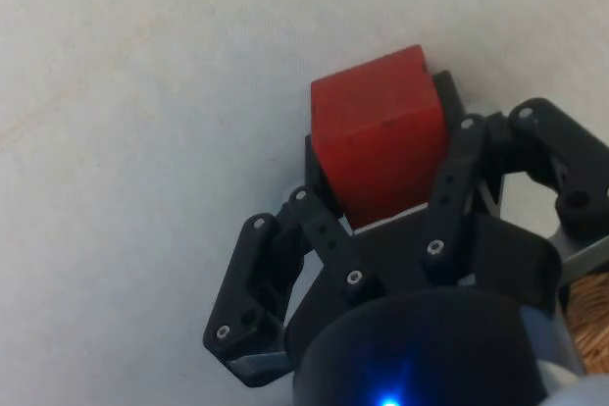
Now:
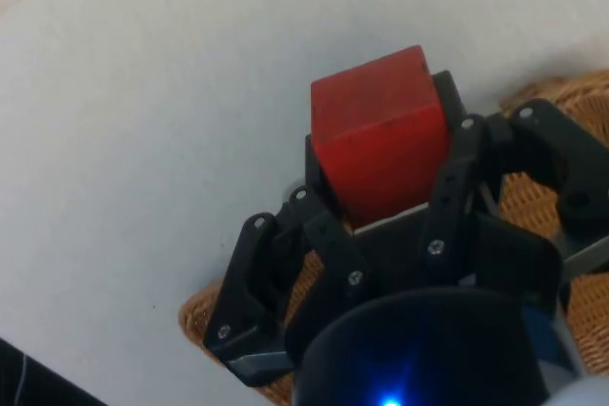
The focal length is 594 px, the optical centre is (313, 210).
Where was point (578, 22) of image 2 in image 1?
out of view
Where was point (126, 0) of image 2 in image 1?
[65, 198]
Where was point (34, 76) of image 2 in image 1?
out of view
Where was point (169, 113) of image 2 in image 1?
[131, 311]
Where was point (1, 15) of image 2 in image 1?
out of view
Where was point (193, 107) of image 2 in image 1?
[162, 303]
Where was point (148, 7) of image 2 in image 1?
[95, 204]
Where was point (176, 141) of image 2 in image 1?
[142, 338]
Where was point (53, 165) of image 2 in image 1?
out of view
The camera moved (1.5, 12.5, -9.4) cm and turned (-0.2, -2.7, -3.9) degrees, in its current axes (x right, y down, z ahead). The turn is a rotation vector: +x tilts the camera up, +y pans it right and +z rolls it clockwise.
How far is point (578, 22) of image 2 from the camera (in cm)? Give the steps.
Match in image 1: out of view, so can't triangulate
Estimated depth ≈ 38.4 cm
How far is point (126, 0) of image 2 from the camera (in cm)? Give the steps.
Match in image 1: (65, 198)
Lens distortion: small
With the camera's turn undone = (65, 198) rotated by (0.2, 2.7, 3.9) degrees = (99, 181)
Parallax in y = 181 − 0 = 181 px
Pixels from centre = 181 − 210 = -29 px
Depth = (focal length × move down − pixels from centre × move ahead) / parallax = (594 × 12.5 − (-29) × (-9.4)) / 181 = (7425 − 272.6) / 181 = 7152.4 / 181 = 39.5 cm
